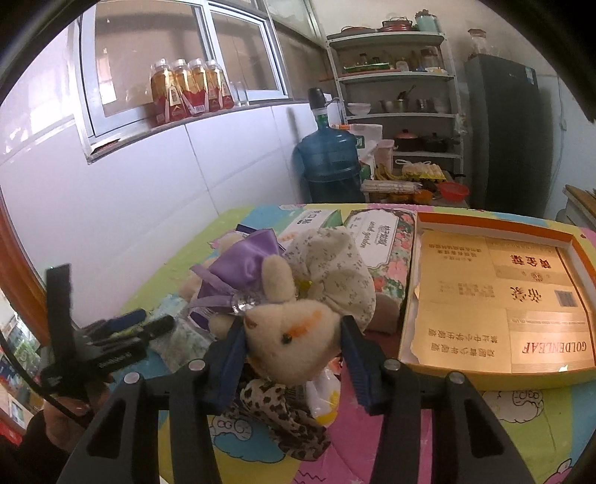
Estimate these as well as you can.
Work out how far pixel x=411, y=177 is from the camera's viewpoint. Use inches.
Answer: Estimated at 46.4 in.
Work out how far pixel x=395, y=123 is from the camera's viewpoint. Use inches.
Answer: Estimated at 66.0 in.
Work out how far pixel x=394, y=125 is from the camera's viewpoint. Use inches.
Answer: Estimated at 66.7 in.
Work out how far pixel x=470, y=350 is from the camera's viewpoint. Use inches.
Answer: Estimated at 5.6 in.
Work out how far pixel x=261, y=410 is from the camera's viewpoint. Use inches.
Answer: Estimated at 3.5 in.
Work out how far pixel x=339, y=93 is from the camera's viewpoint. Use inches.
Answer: Estimated at 57.6 in.
